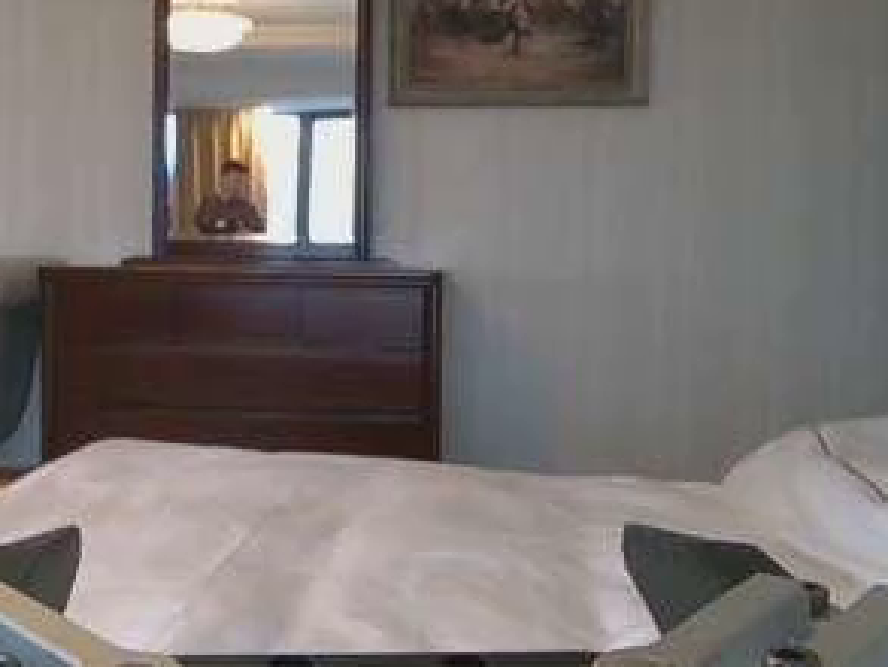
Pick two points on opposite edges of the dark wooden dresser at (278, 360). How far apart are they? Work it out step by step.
Real size ≈ 107.2 cm
Opposite edges: (46, 360), (440, 360)
Size in the image = 440 − 46 = 394 px
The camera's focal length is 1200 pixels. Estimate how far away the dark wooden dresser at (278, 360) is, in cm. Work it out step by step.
Depth = focal length × real size ÷ size in the image = 1200 × 107.2 ÷ 394 = 326.5 cm
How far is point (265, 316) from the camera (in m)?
3.208
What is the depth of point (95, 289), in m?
3.264
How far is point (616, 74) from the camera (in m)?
3.480
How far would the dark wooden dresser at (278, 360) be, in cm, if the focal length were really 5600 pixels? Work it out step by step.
Depth = focal length × real size ÷ size in the image = 5600 × 107.2 ÷ 394 = 1523.7 cm
